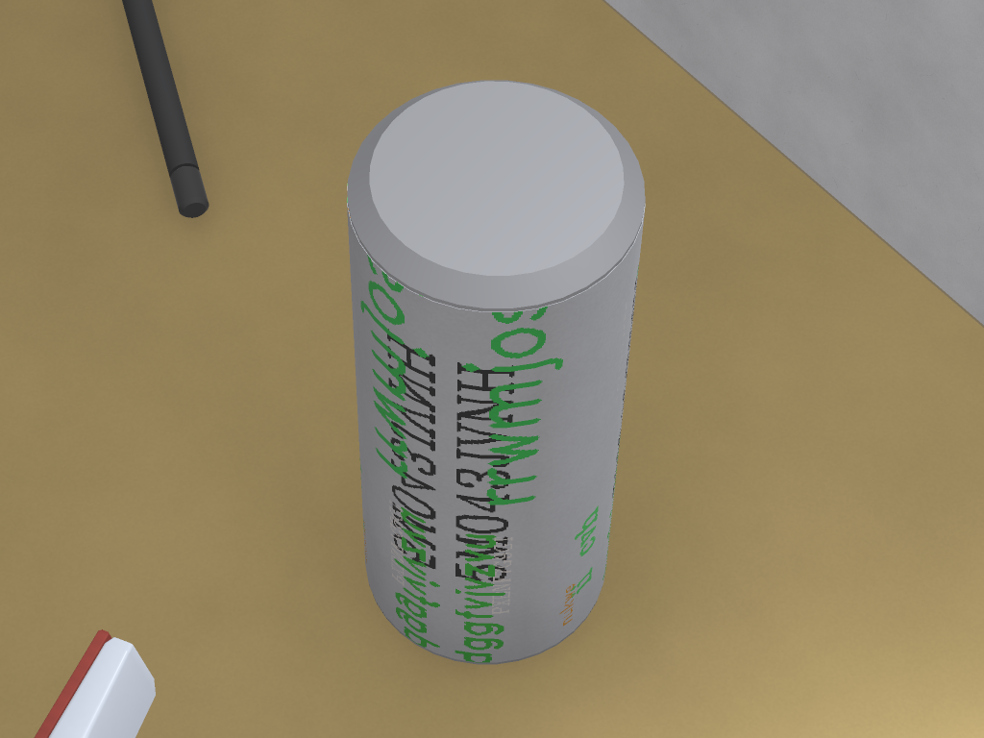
<question>How much distance separates the camera from the can at (491, 360)?
a) 42 cm
b) 27 cm
c) 64 cm</question>
<answer>a)</answer>
<question>Is it more than 80 cm from the camera to the spot at (452, 725)?
a) Yes
b) No</question>
<answer>b)</answer>
<question>Estimate how far from the lens the spot at (652, 618) is.
a) 89 cm
b) 52 cm</question>
<answer>b)</answer>
<question>How far off is the spot at (517, 254) from whoever took this picture?
a) 27 cm
b) 41 cm
c) 62 cm
d) 18 cm</question>
<answer>b)</answer>
<question>Is the spot at (478, 313) set back farther from the camera than the spot at (742, 440)?
a) Yes
b) No</question>
<answer>b)</answer>
<question>Is it more than 20 cm from the camera to the spot at (358, 210)?
a) No
b) Yes</question>
<answer>b)</answer>
